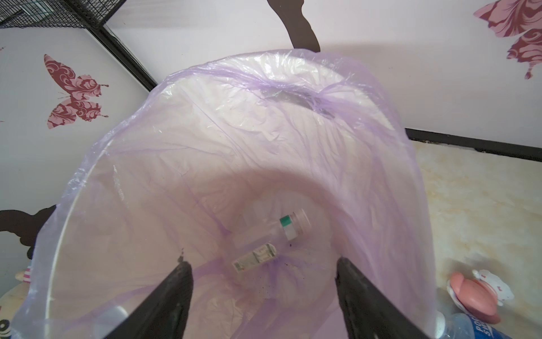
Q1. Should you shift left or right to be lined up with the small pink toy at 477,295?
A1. right

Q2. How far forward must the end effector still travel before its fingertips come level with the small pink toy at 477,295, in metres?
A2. 0.098

